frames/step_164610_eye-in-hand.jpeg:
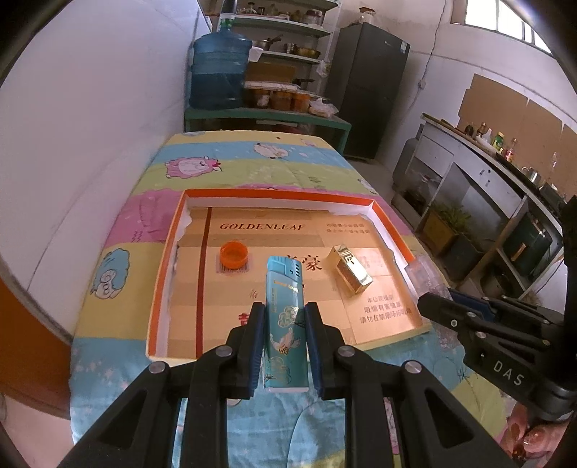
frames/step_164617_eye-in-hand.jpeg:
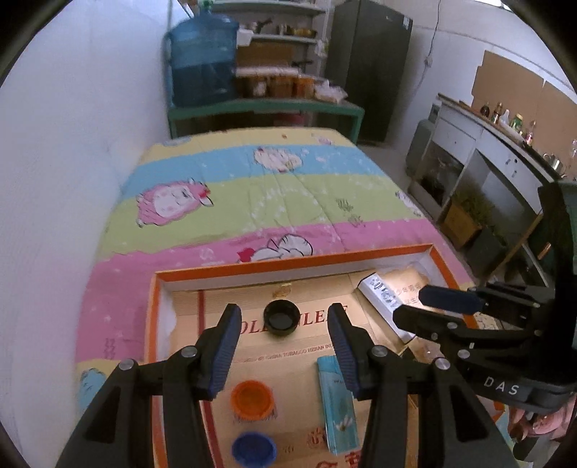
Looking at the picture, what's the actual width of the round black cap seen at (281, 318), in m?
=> 0.030
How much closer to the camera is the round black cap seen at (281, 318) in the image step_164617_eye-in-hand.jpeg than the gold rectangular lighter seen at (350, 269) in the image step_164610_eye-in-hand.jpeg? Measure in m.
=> 0.060
